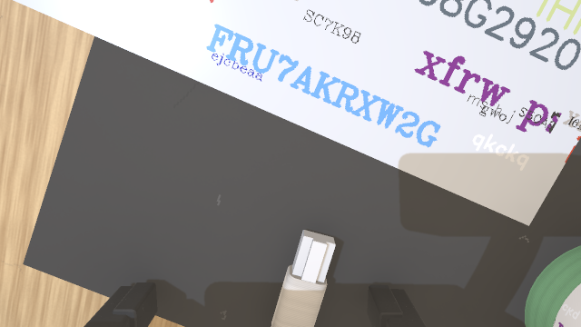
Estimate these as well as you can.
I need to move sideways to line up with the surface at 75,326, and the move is 3 inches to the left.
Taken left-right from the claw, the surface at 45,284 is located 3 inches to the left.
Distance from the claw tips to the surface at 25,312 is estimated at 4 inches.
